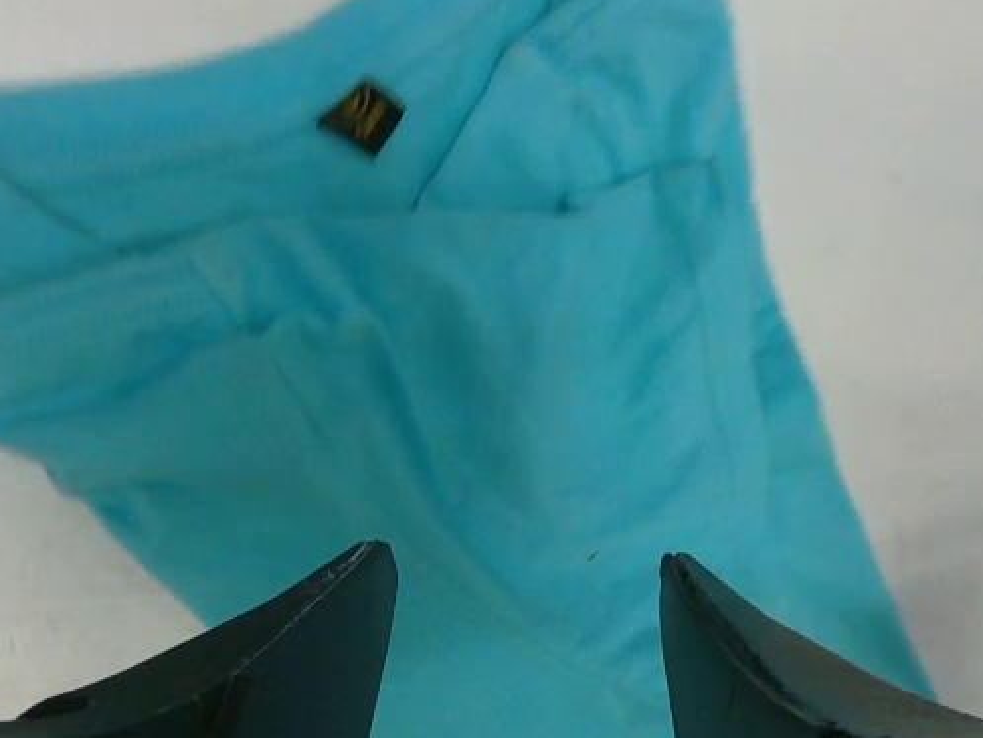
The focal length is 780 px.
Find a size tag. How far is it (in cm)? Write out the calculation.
Location: (366, 113)
Edge pixels: (348, 140), (379, 87)
Size in pixels = √((379 - 348)² + (140 - 87)²) = 61 px
Physical size ≈ 1.6 cm
Depth = focal length · physical size / size in pixels = 780 · 1.6 / 61 = 20.5 cm
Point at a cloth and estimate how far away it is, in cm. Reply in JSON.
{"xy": [495, 349], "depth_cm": 23.4}
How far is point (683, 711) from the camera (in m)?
0.121
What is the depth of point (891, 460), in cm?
33.2
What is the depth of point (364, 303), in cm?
21.5
